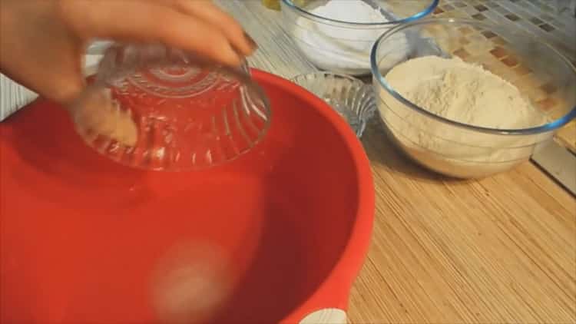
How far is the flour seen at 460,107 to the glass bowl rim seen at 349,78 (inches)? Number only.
5.5
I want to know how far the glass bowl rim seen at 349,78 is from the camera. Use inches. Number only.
35.4
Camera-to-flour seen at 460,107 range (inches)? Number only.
31.9
